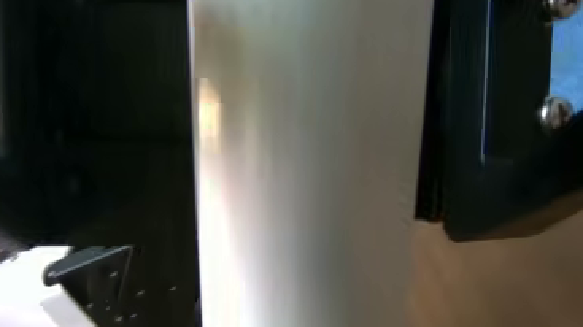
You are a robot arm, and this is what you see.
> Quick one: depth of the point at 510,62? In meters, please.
0.097 m
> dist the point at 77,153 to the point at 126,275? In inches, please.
5.3 in
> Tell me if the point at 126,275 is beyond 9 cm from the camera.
yes
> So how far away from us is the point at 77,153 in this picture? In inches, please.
3.9 in
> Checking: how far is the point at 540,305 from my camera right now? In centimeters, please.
40.3 cm
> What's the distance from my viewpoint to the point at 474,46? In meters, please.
0.100 m
